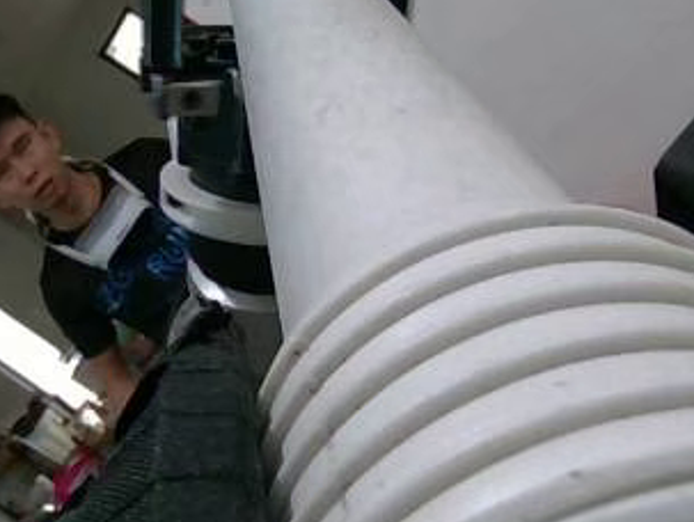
### Would you say the person at (x=74, y=223) lies more than 200 cm from where the camera is?
nope

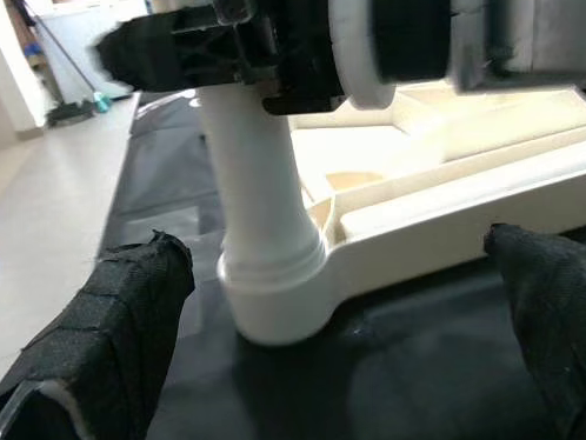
### Would you say the socket at (x=273, y=282) lies more than 40 cm from where the camera is?
nope

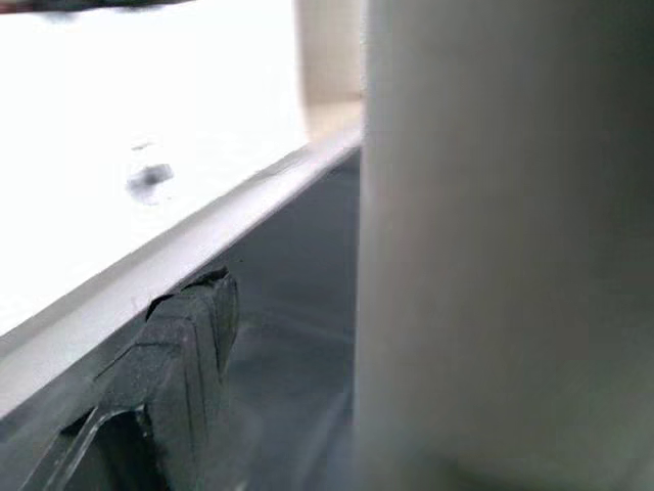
### Would you say pixel (x=231, y=331) lies more than 20 cm from where the camera is?
nope

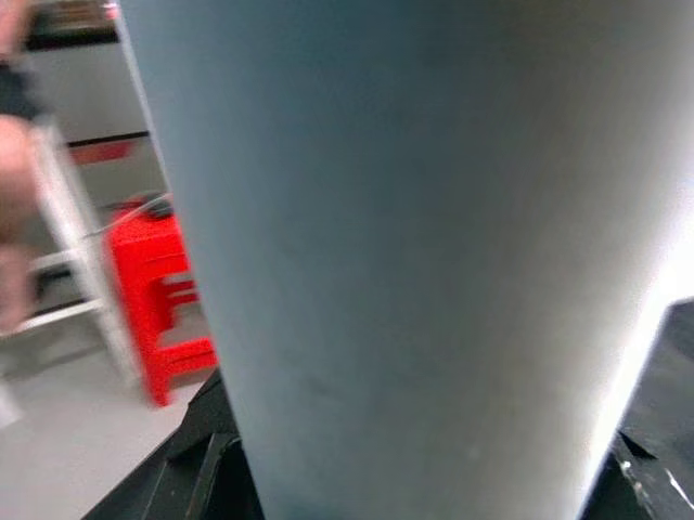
### Would you say pixel (x=390, y=269) lies more than 9 cm from where the camera is?
nope

